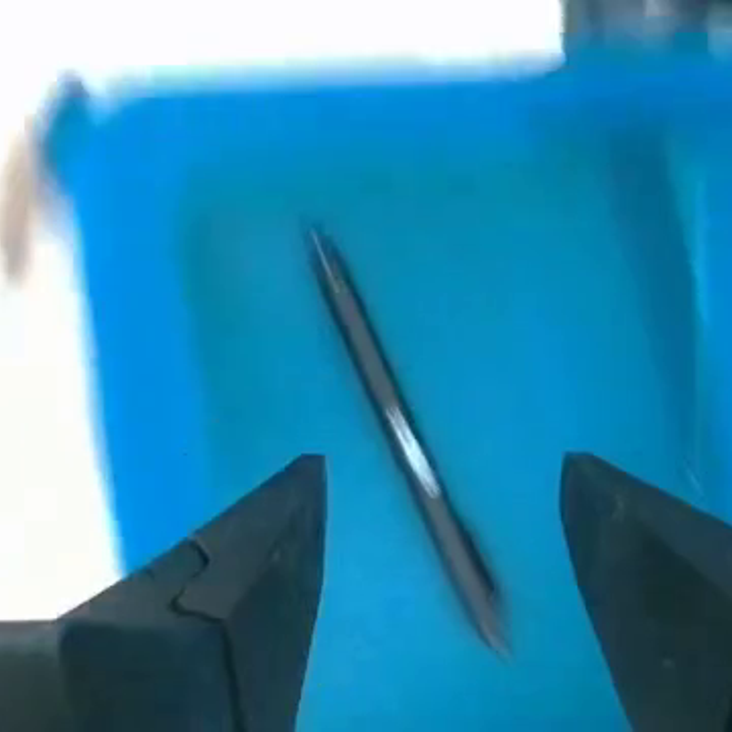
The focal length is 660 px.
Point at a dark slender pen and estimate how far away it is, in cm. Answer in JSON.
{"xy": [403, 440], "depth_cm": 20.9}
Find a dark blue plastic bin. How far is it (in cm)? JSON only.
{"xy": [547, 285], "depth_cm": 21.2}
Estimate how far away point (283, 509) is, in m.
0.083
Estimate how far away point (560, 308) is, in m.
0.213
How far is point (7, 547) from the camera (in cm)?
20.3
